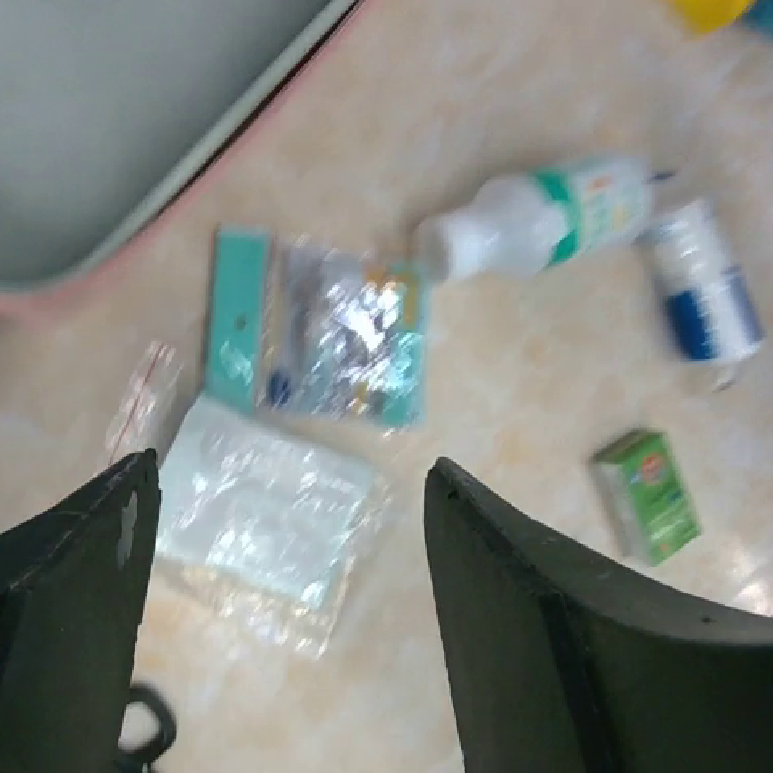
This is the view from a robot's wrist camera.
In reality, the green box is four centimetres wide.
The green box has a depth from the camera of thirty-four centimetres.
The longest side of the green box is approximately six centimetres.
